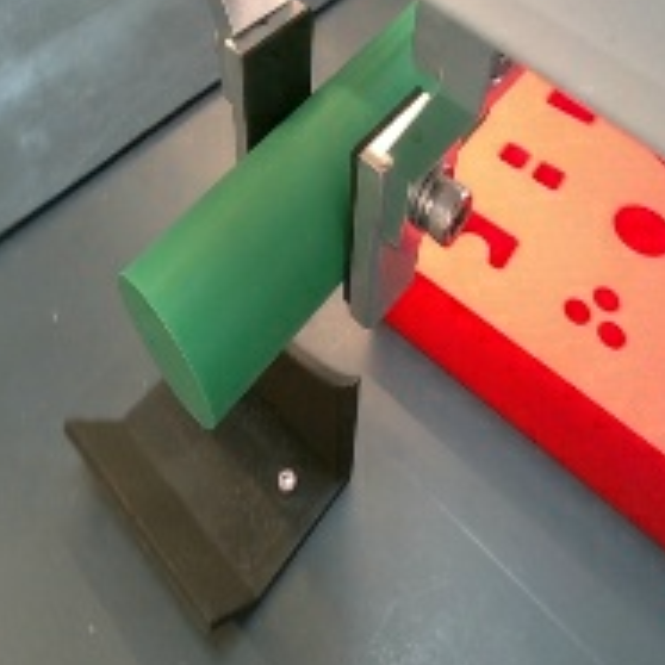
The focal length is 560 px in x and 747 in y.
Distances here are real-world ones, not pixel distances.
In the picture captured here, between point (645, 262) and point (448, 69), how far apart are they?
29.3 cm

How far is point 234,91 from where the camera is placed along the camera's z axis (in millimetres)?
141

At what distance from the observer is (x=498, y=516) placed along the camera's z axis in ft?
1.036

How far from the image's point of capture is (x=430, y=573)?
29.8 cm

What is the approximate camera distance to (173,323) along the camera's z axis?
11.7 cm

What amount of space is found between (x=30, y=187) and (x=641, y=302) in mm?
421

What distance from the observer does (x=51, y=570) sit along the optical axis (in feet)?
0.949

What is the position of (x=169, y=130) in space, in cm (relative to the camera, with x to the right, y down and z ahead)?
(-14.1, -13.1, 47.5)

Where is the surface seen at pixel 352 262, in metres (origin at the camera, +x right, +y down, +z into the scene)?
(0.005, -0.013, 0.138)

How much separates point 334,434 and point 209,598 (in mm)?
89

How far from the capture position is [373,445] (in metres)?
0.334

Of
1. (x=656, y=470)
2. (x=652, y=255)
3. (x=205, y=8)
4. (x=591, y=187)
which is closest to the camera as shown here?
(x=656, y=470)

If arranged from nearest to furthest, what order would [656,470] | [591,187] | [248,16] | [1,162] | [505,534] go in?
[248,16]
[656,470]
[505,534]
[591,187]
[1,162]

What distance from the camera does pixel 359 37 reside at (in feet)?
1.802

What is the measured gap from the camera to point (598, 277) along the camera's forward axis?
33.6cm

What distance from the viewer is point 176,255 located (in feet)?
0.402

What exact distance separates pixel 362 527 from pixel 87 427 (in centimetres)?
15.7

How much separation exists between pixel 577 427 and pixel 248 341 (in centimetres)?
24.1

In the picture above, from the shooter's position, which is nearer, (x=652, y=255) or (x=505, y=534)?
(x=505, y=534)

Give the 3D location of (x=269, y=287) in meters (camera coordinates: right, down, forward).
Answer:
(-0.014, -0.008, 0.127)

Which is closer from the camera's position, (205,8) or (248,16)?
(248,16)

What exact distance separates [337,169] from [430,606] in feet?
0.695

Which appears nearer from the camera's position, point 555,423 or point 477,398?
point 555,423
